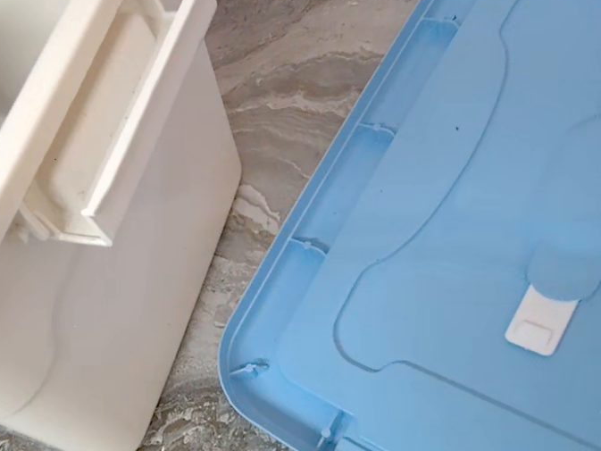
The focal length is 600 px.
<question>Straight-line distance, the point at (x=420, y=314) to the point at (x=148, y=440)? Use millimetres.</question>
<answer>145 mm</answer>
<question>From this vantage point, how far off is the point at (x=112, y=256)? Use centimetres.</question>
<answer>22.3 cm</answer>
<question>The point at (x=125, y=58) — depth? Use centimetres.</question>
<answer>19.6 cm</answer>
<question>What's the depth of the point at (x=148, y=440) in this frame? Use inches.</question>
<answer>11.3 in</answer>
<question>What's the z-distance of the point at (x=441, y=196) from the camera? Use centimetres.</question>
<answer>32.3 cm</answer>
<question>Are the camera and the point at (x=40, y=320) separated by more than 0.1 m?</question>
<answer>yes</answer>
